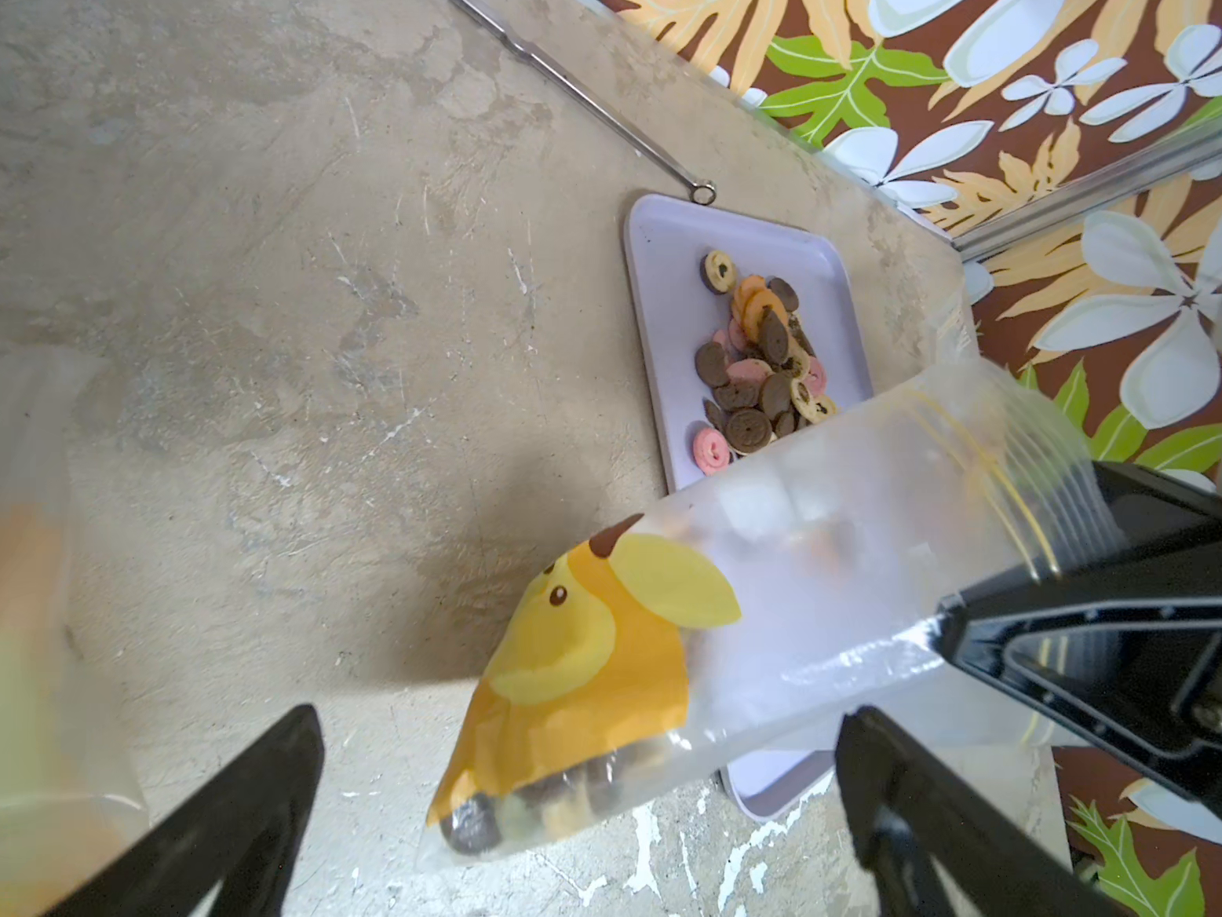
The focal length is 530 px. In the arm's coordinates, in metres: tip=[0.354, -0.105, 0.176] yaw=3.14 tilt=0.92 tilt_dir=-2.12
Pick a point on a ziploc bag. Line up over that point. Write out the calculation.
Ziploc bag: at (651, 653)
Where the gripper would land: (370, 661)
Gap right in the picture: about 0.056 m
Gap up in the picture: about 0.007 m
Picture right, in the arm's axes = (cos(yaw), sin(yaw)) = (cos(3.14), sin(3.14)) = (-1.000, 0.002)
Picture up, in the arm's axes = (-sin(yaw), cos(yaw)) = (-0.002, -1.000)
Move = gap right * picture right + gap up * picture up = 0.056 * (-1.000, 0.002) + 0.007 * (-0.002, -1.000) = (-0.056, -0.007) m
Target = tip + move = (0.354, -0.105) + (-0.056, -0.007) = (0.298, -0.112) m
Length of the move = sqrt((-0.056)^2 + (-0.007)^2) = 0.056 m
Already lined up (within 0.02 m)? 0.056 >= 0.02, so no
